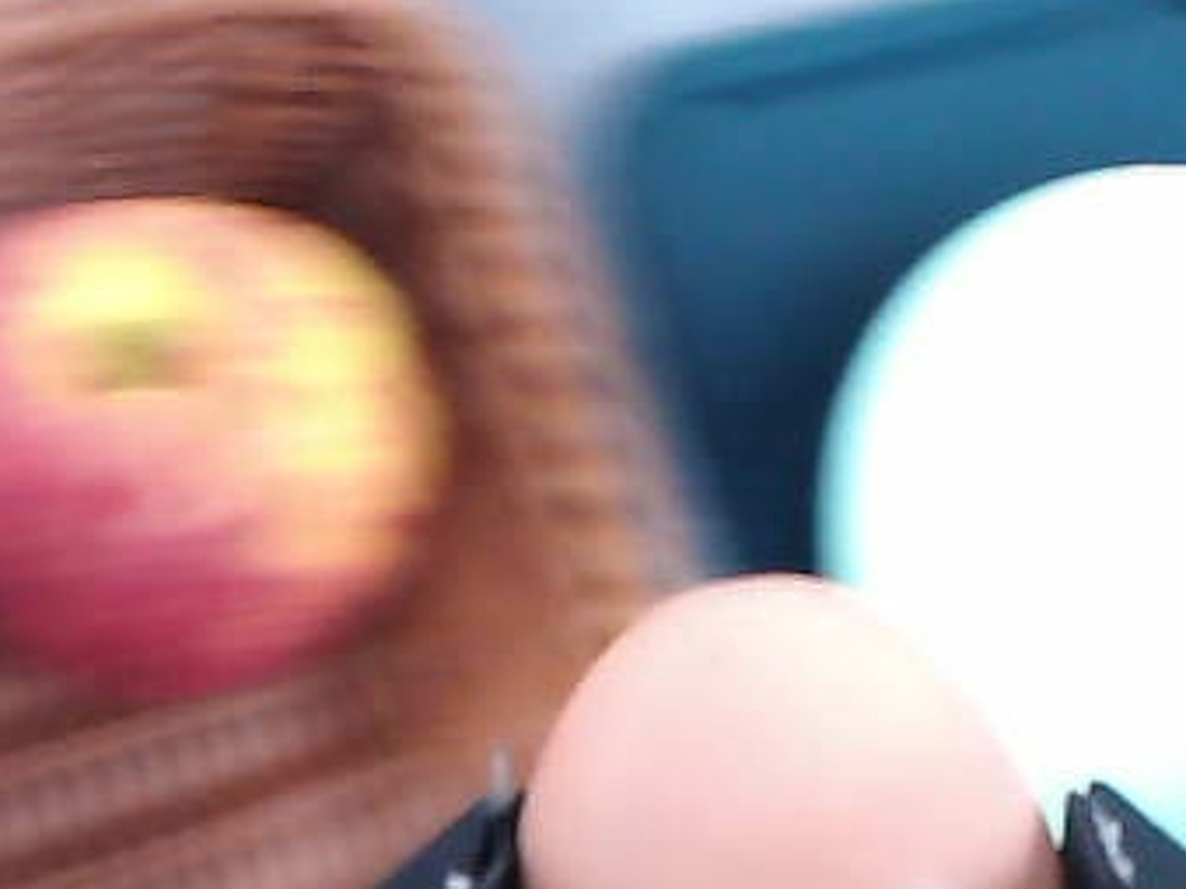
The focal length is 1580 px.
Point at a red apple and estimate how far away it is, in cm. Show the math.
Position in the image: (148, 425)
Edges: (146, 201), (146, 694)
Apparent size = 694 - 201 = 493 px
Actual size ≈ 7.2 cm
Distance from the camera = focal length · actual size / apparent size = 1580 · 7.2 / 493 = 23.1 cm
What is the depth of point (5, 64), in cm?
24.7
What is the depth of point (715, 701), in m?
0.113
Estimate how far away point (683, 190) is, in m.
0.330
